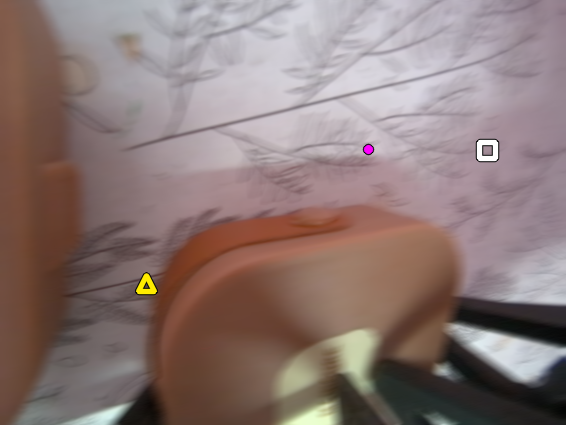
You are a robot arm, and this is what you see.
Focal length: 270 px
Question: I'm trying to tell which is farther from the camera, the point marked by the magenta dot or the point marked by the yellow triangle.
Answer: point marked by the magenta dot

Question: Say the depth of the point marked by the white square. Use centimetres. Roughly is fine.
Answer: 13

